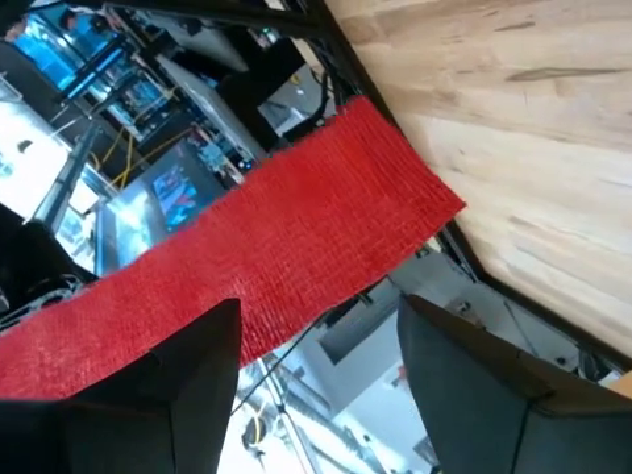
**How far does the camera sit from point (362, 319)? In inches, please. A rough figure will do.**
Approximately 238 inches

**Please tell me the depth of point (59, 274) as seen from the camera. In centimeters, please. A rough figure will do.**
Approximately 34 centimeters

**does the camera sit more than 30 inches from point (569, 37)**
No

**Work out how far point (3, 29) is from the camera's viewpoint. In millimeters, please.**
Approximately 391 millimeters

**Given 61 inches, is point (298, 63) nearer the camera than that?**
Yes

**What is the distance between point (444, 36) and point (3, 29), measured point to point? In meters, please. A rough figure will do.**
Approximately 0.41 meters

